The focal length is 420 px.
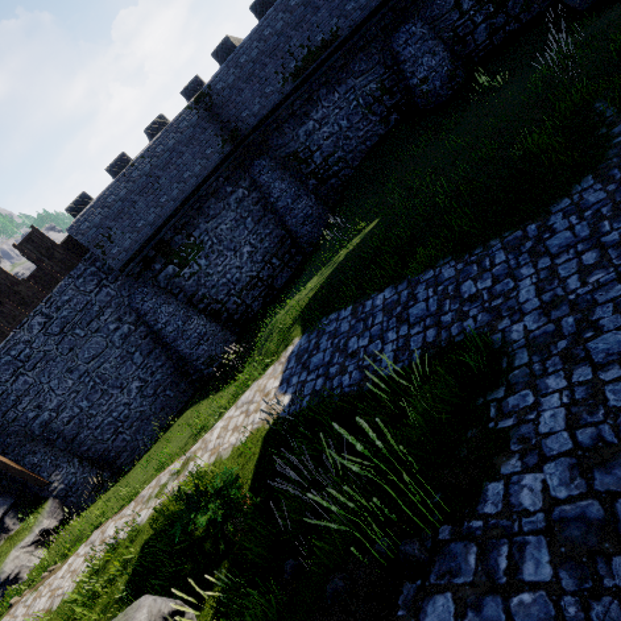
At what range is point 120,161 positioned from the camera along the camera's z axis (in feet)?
71.2

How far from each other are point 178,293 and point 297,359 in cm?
1149

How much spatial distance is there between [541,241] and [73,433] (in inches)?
807

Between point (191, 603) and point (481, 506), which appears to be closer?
point (481, 506)

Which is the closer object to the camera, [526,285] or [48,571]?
[526,285]

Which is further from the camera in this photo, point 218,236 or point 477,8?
point 218,236

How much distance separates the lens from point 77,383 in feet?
63.3

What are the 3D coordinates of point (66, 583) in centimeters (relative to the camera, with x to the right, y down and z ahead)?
(-648, 724, 1152)

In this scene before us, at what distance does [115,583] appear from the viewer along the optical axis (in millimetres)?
9778

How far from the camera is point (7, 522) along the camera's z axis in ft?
58.3

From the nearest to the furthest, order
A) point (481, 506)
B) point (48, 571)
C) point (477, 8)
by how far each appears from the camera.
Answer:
point (481, 506) < point (48, 571) < point (477, 8)

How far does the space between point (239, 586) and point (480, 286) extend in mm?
6453

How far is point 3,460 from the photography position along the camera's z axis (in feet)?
57.8

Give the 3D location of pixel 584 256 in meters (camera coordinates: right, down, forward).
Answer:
(4.14, -0.82, 6.28)

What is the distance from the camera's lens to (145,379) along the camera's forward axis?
805 inches

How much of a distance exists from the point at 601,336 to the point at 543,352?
2.22 feet

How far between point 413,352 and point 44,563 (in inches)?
617

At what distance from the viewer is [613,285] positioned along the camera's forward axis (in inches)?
215

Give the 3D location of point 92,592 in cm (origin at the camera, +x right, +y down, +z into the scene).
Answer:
(-512, 664, 1021)

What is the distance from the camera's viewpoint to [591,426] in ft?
13.0

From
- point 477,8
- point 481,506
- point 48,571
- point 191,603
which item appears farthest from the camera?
point 477,8

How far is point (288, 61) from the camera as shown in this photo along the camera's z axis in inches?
668

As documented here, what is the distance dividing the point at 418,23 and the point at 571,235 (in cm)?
1281
